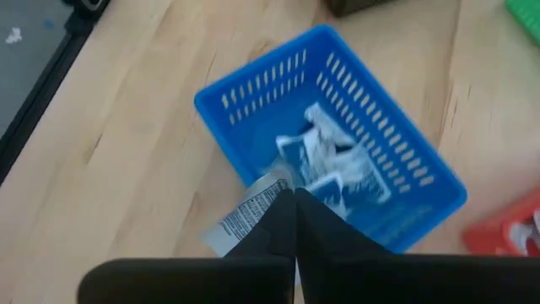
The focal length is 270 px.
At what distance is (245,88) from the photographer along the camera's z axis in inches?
7.95

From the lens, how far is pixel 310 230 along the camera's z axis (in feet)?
0.248

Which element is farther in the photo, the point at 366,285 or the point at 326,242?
the point at 326,242

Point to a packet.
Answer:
[245, 216]

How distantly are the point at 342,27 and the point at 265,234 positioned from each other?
25.5 centimetres

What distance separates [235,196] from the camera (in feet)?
0.726

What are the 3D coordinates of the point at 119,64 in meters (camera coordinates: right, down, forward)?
(-0.138, -0.082, 0.251)

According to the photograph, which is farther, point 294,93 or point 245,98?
point 294,93

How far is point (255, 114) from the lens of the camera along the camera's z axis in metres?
0.235

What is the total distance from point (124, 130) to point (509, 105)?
34.7cm

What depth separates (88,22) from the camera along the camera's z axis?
0.257 metres

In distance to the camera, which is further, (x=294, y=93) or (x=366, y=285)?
(x=294, y=93)

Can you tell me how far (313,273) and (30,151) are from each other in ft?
0.866

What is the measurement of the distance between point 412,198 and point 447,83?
4.93 inches

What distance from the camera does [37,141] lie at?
230 millimetres

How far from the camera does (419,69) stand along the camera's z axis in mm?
256

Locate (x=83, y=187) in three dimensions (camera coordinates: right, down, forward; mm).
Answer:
(-151, 27, 222)

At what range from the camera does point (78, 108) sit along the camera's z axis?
0.239 meters
